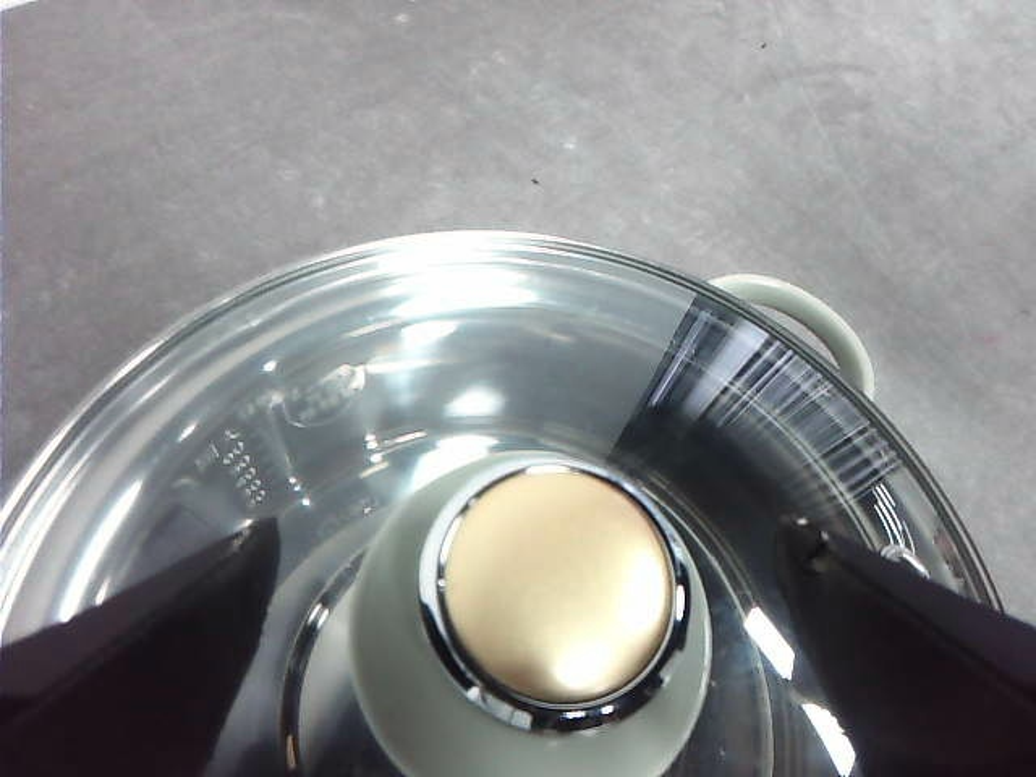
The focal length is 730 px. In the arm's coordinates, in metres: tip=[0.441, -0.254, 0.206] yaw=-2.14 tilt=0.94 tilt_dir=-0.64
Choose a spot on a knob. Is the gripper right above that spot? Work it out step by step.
Knob: at (559, 591)
Spot straight below the gripper: (529, 537)
Gap right in the image ≈ 0.004 m
Gap up in the image ≈ -0.010 m
Image right, in the arm's axes = (cos(yaw), sin(yaw)) = (cos(-2.14), sin(-2.14)) = (-0.539, -0.842)
Image up, in the arm's axes = (-sin(yaw), cos(yaw)) = (0.842, -0.539)
Move = gap right * image right + gap up * image up = 0.004 * (-0.539, -0.842) + (-0.010) * (0.842, -0.539) = (-0.011, 0.002) m
Target = tip + move = (0.441, -0.254) + (-0.011, 0.002) = (0.430, -0.252) m
Distance to move = sqrt((-0.011)^2 + 0.002^2) = 0.011 m
Lined up (within 0.02 m)? 0.011 < 0.02, so yes
